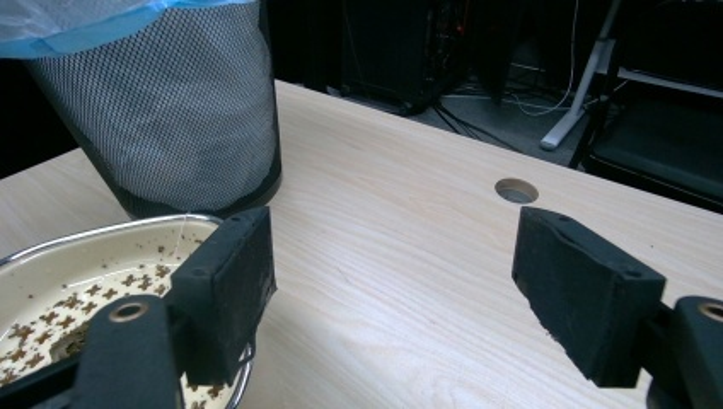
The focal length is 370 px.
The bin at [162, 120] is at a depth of 316 millimeters.
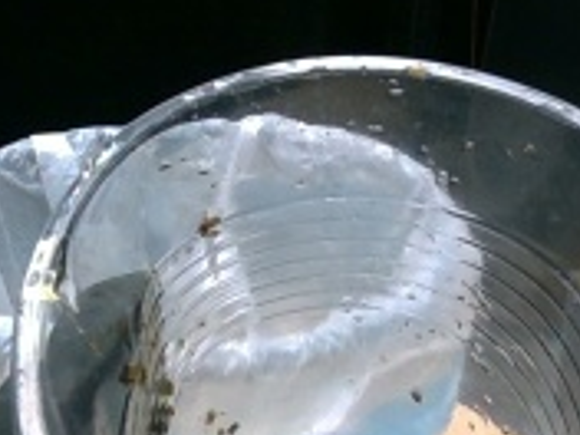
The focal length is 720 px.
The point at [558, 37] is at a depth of 1589 millimeters.
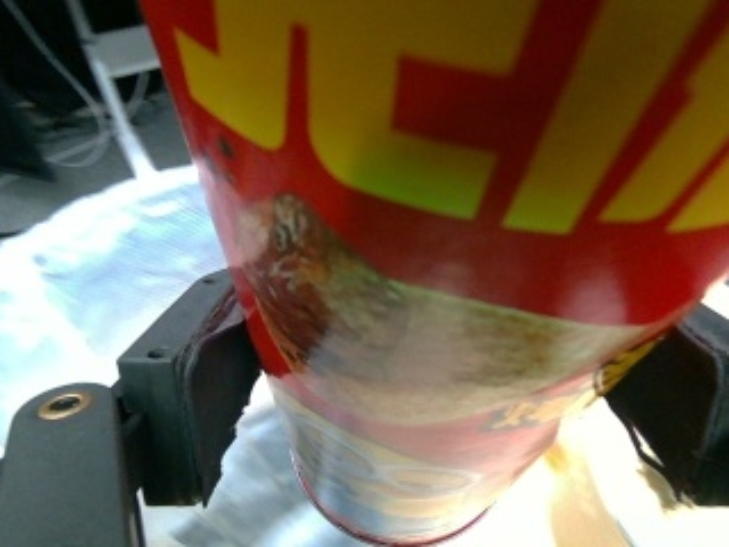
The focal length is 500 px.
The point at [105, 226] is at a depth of 295 millimeters.
